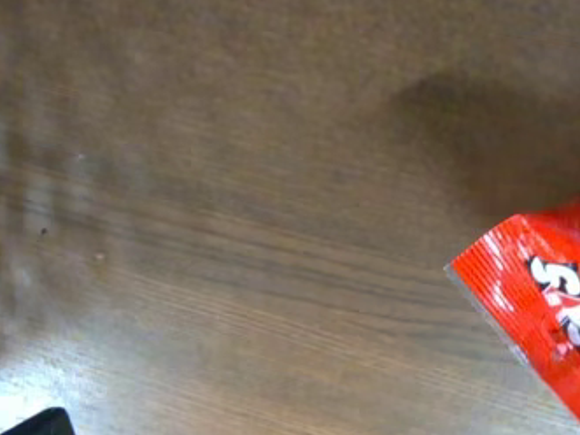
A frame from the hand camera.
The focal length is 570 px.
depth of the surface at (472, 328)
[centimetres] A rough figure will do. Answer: Roughly 24 centimetres from the viewpoint.
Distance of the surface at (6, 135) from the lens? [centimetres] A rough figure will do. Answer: Maybe 27 centimetres.
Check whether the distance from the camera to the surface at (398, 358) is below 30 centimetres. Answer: yes
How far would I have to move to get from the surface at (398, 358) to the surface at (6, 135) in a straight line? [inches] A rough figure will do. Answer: Looks like 8 inches.
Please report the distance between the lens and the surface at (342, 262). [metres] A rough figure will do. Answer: About 0.25 metres.
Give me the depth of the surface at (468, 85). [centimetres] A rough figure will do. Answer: I'd estimate 22 centimetres.
